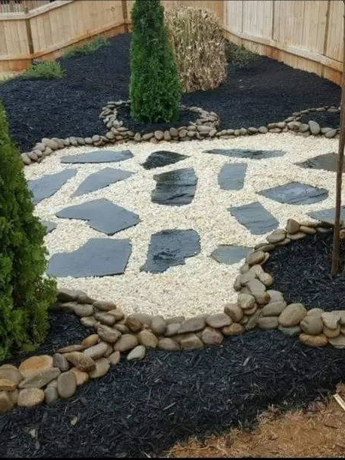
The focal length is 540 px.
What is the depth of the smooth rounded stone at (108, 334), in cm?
287.5
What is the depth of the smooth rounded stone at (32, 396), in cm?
251.2
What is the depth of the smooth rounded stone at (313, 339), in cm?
286.5
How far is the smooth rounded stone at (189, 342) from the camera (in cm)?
292.8
